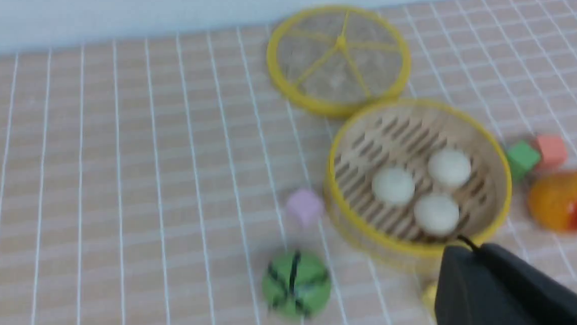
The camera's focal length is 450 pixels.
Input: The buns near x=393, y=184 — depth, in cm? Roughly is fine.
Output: 53
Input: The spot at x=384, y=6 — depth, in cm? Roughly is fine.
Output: 75
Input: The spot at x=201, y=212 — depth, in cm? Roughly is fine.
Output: 56
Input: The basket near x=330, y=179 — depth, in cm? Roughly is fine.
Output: 53
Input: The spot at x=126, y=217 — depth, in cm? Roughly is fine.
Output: 56
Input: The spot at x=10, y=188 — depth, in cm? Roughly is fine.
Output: 57
